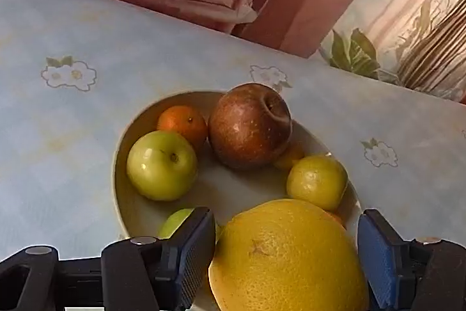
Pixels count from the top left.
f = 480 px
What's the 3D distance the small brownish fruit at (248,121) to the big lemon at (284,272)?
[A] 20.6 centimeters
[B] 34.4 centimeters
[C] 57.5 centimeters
[A] 20.6 centimeters

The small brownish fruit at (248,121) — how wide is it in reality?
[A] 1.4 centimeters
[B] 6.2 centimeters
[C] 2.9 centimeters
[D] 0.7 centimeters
[B] 6.2 centimeters

